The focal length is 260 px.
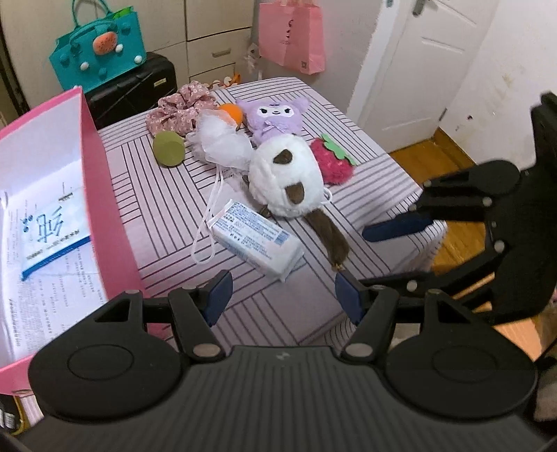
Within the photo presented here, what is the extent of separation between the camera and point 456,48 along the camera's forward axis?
0.831 metres

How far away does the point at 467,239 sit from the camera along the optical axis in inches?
44.59

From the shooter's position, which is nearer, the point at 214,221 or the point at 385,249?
the point at 214,221

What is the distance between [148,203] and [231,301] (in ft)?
0.479

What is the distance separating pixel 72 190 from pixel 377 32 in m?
0.854

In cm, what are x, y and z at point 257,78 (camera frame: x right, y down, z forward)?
(-10.8, -64.4, 110.0)

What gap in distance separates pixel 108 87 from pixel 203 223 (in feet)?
2.330

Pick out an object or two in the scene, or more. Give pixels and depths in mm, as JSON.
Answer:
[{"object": "tissue pack", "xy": [257, 243], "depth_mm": 235}, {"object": "striped bed", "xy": [330, 119], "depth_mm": 399}]

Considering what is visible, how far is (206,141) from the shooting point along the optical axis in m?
0.260

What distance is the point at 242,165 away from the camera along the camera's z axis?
0.278 metres

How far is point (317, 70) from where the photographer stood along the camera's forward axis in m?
0.826

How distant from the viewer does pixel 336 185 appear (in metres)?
0.316

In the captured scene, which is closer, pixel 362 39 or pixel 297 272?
pixel 297 272

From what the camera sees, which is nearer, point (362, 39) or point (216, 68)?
point (362, 39)

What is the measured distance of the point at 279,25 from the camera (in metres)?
0.793

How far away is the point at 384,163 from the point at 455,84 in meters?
1.306

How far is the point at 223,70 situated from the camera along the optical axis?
3.671ft

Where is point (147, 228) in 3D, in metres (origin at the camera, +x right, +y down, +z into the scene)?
(-0.141, 0.015, 0.250)
